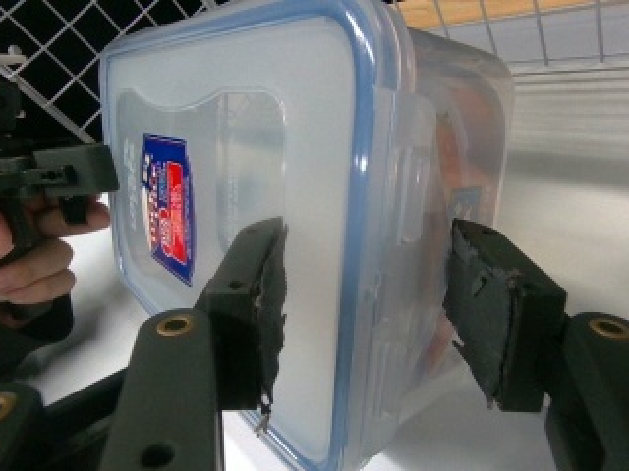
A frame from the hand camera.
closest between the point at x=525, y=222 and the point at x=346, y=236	point at x=346, y=236
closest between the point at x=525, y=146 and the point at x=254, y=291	point at x=254, y=291
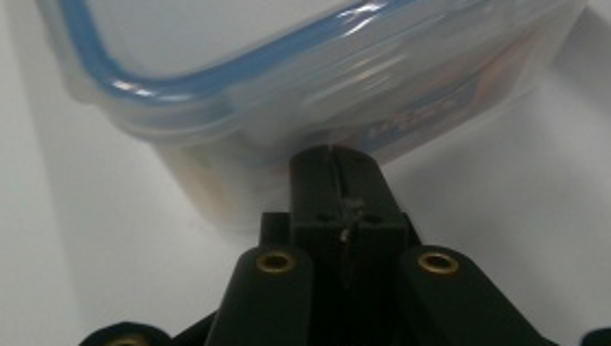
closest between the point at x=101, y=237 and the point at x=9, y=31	point at x=101, y=237
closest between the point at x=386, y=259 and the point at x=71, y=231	point at x=386, y=259
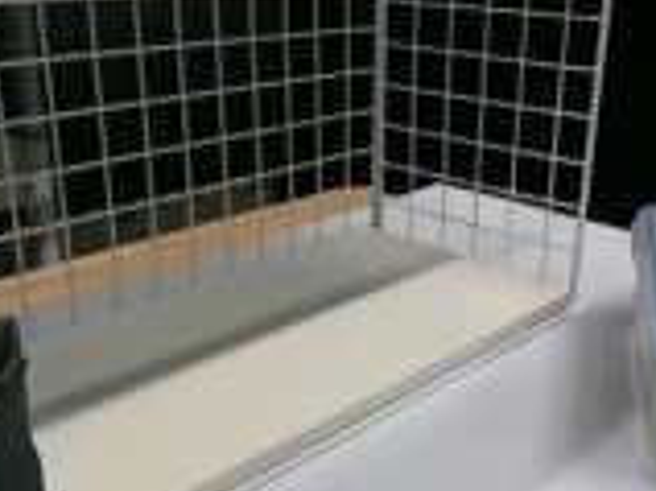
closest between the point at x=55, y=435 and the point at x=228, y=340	point at x=55, y=435
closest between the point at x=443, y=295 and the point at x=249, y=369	point at x=249, y=369
